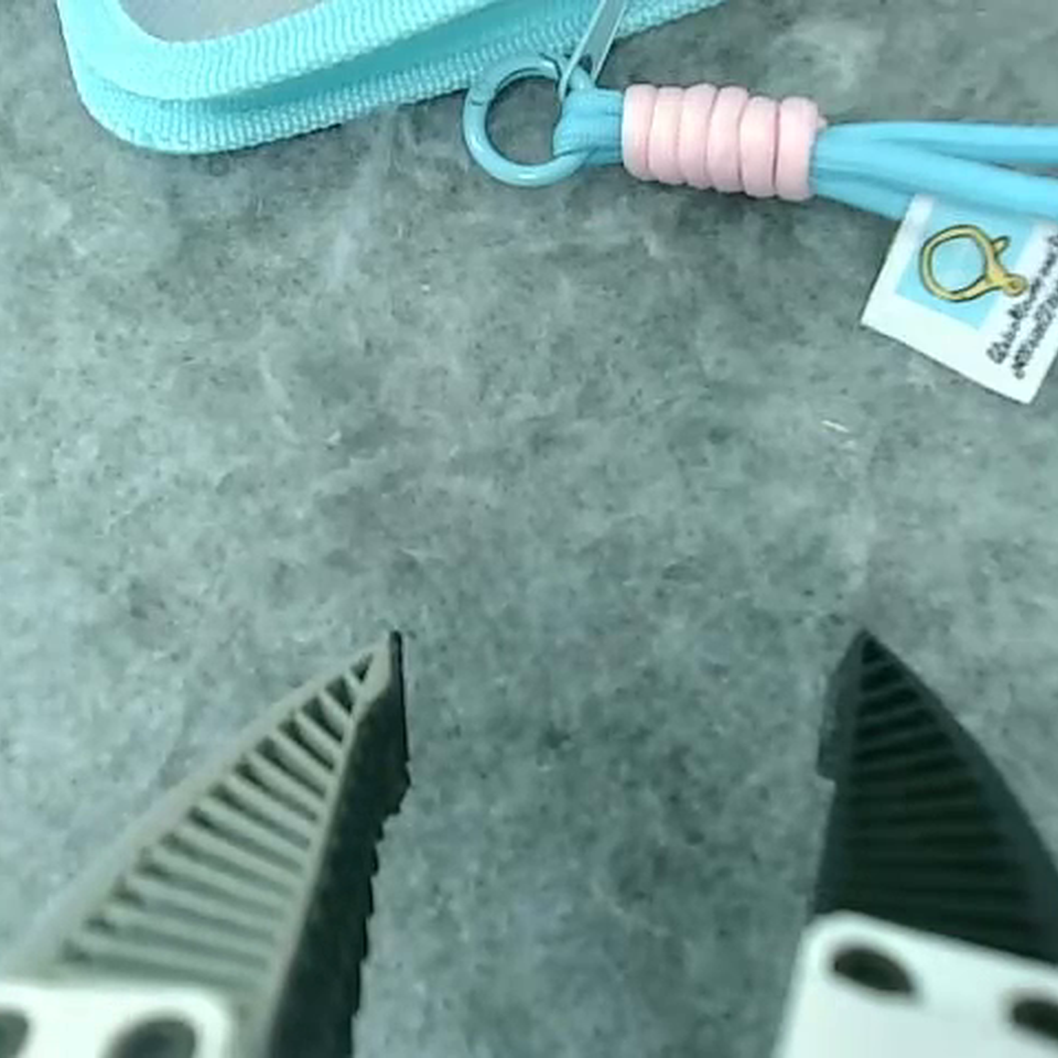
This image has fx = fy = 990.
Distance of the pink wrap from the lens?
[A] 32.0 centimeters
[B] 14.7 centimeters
B

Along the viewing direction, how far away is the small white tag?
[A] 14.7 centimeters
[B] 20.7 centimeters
A

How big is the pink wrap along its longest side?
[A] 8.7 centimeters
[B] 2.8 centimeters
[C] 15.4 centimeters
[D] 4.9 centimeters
B

